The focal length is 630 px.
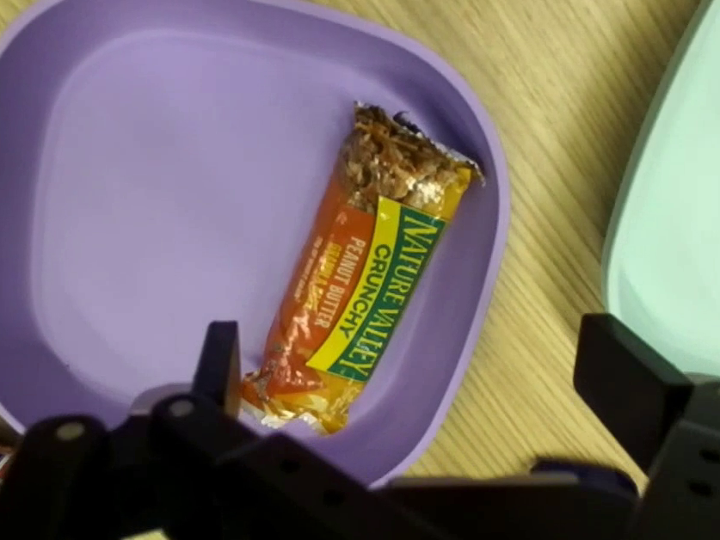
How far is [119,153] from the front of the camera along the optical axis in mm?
226

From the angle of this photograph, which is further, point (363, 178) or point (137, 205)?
point (137, 205)

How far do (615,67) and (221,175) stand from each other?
0.143 meters

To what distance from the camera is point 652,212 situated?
0.242m

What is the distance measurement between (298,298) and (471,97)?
87 millimetres

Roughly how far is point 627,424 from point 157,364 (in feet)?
0.588

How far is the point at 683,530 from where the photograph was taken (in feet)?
0.257

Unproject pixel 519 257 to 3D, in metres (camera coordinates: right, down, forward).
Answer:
(0.060, -0.005, 0.248)

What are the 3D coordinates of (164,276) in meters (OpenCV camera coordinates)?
(-0.077, 0.003, 0.241)

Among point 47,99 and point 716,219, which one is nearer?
point 47,99

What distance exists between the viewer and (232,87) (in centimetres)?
22.0

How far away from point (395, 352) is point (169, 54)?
14.2cm

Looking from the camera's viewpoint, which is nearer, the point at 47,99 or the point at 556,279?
the point at 47,99

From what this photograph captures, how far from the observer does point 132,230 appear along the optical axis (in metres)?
0.235

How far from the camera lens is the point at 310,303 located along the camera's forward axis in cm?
21.8

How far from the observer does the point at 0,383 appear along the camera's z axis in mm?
227

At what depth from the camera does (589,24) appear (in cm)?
22.3
